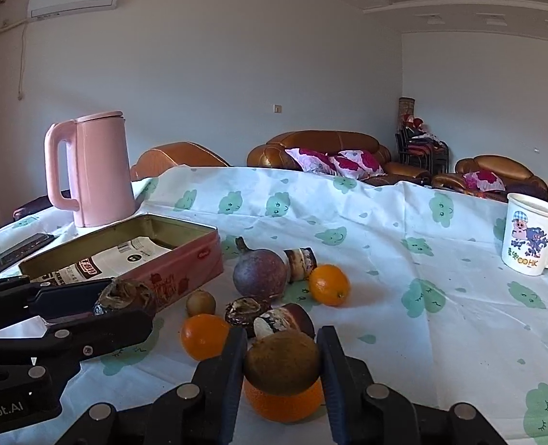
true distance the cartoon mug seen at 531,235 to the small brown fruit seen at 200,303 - 404 mm
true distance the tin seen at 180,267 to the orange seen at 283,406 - 170 mm
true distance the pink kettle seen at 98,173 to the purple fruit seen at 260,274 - 421 mm
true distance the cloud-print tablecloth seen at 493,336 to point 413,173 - 3570 mm
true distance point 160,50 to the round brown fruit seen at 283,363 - 2815 mm
